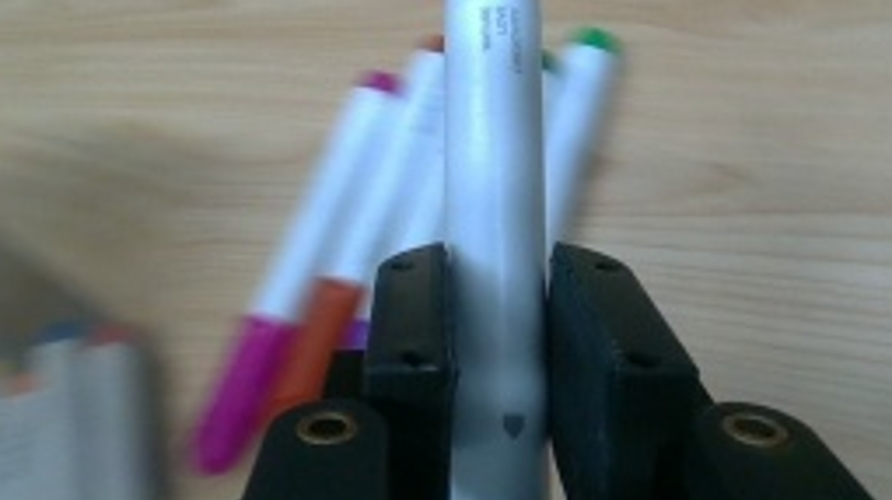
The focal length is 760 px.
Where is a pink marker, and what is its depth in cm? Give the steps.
Position in the image: (271, 323)
Edges: (209, 470), (380, 75)
Span in the image = sqrt((380 - 209)^2 + (470 - 75)^2) = 430 px
Real span: about 13.1 cm
Distance from the camera = focal length * real span / span in the image = 760 * 13.1 / 430 = 23.2 cm
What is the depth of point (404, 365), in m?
0.078
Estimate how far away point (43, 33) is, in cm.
33.6
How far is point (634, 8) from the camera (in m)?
0.238
